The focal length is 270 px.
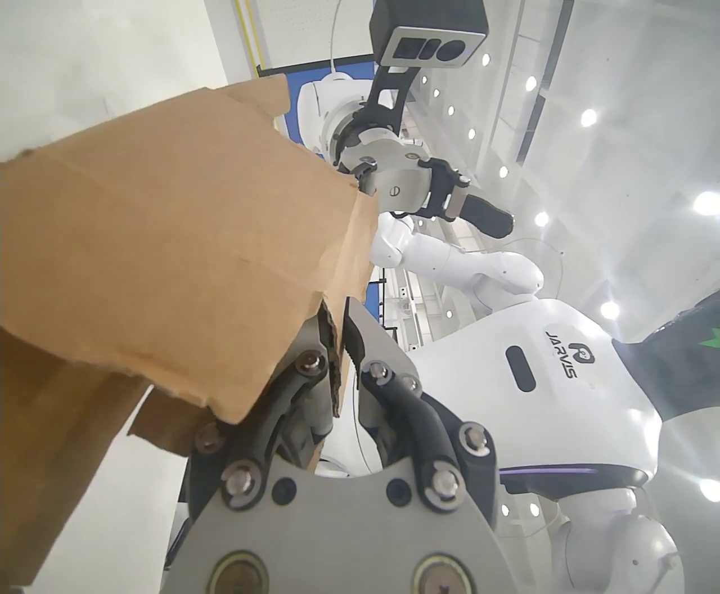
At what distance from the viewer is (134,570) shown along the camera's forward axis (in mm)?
213

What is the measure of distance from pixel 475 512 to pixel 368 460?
0.457 metres

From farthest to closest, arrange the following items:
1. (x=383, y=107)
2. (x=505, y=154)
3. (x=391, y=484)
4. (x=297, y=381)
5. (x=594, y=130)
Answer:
(x=505, y=154)
(x=594, y=130)
(x=383, y=107)
(x=297, y=381)
(x=391, y=484)

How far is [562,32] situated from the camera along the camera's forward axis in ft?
10.497

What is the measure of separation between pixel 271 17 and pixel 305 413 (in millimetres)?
3180

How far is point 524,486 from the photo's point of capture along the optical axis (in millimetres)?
373

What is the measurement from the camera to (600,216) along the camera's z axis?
3.330 meters

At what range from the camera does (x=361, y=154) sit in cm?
21.6

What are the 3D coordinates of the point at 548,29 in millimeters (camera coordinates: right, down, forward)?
(2874, -3828, 3319)

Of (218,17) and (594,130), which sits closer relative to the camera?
(218,17)

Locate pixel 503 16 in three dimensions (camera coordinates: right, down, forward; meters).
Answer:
(2.566, -4.612, 3.873)

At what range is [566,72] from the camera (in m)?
3.335

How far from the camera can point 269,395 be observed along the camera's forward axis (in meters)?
0.078

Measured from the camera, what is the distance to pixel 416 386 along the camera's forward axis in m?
0.087

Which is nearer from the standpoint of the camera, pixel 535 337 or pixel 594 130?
pixel 535 337

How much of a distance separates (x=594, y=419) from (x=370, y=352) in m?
0.393

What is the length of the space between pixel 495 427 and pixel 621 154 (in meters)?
4.491
